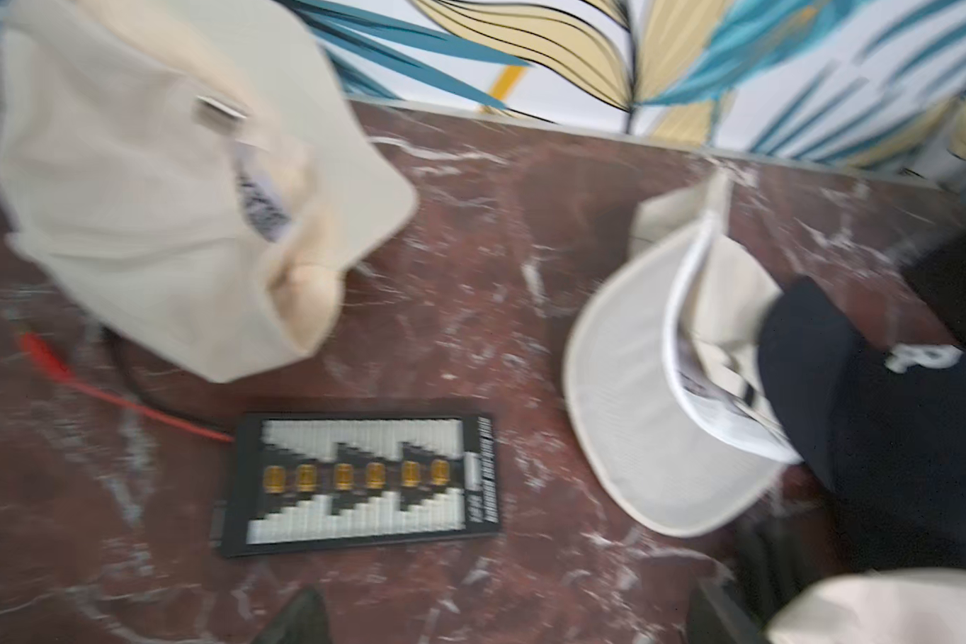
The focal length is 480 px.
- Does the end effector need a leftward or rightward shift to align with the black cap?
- right
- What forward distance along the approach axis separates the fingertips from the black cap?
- I'd say 17.6 centimetres.
